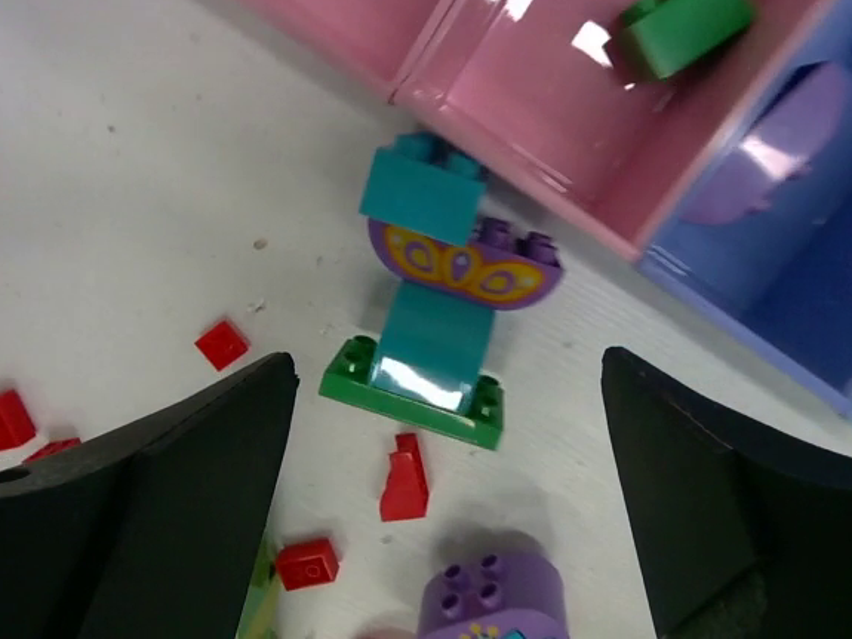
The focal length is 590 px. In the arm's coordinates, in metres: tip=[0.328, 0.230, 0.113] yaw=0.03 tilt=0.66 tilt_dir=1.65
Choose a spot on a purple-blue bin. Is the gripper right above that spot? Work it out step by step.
Purple-blue bin: pixel (821, 269)
Where the gripper would land: (455, 328)
Error right in the image ≈ 0.125 m
Error up in the image ≈ 0.012 m
Image right, in the arm's axes = (cos(yaw), sin(yaw)) = (cos(0.03), sin(0.03)) = (1.000, 0.030)
Image up, in the arm's axes = (-sin(yaw), cos(yaw)) = (-0.030, 1.000)
Move = error right × image right + error up × image up = 0.125 × (1.000, 0.030) + 0.012 × (-0.030, 1.000) = (0.125, 0.016) m
Target = tip + move = (0.328, 0.230) + (0.125, 0.016) = (0.453, 0.246) m
Length of the move = √(0.125² + 0.016²) = 0.126 m
Lined up (within 0.02 m)? 0.126 ≥ 0.02, so no
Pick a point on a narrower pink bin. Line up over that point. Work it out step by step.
Narrower pink bin: pixel (554, 92)
Where the gripper would land: (455, 328)
Error right in the image ≈ 0.034 m
Error up in the image ≈ 0.074 m
Image right, in the arm's axes = (cos(yaw), sin(yaw)) = (cos(0.03), sin(0.03)) = (1.000, 0.030)
Image up, in the arm's axes = (-sin(yaw), cos(yaw)) = (-0.030, 1.000)
Move = error right × image right + error up × image up = 0.034 × (1.000, 0.030) + 0.074 × (-0.030, 1.000) = (0.032, 0.075) m
Target = tip + move = (0.328, 0.230) + (0.032, 0.075) = (0.360, 0.305) m
Length of the move = √(0.032² + 0.075²) = 0.082 m
Lined up to begin with (within 0.02 m)? 0.082 ≥ 0.02, so no
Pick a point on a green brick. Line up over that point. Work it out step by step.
Green brick: pixel (680, 20)
Where the gripper would land: (455, 328)
Error right in the image ≈ 0.068 m
Error up in the image ≈ 0.090 m
Image right, in the arm's axes = (cos(yaw), sin(yaw)) = (cos(0.03), sin(0.03)) = (1.000, 0.030)
Image up, in the arm's axes = (-sin(yaw), cos(yaw)) = (-0.030, 1.000)
Move = error right × image right + error up × image up = 0.068 × (1.000, 0.030) + 0.090 × (-0.030, 1.000) = (0.065, 0.092) m
Target = tip + move = (0.328, 0.230) + (0.065, 0.092) = (0.393, 0.322) m
Length of the move = √(0.065² + 0.092²) = 0.113 m
Lined up to begin with (within 0.02 m)? 0.113 ≥ 0.02, so no
